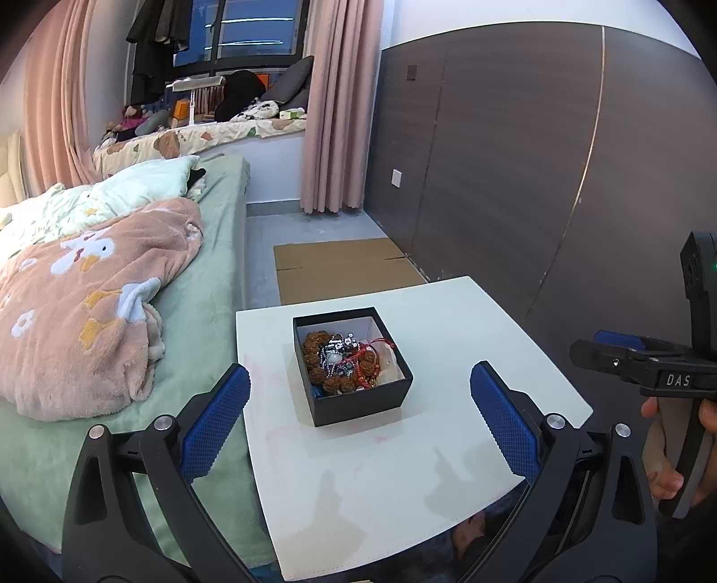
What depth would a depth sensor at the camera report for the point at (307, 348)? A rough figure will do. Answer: Maybe 30 centimeters.
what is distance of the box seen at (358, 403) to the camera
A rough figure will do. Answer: 27 centimeters.
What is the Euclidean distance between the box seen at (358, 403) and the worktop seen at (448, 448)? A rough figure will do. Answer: I get 12 centimeters.
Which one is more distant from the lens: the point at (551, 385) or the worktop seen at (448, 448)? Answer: Probably the point at (551, 385).
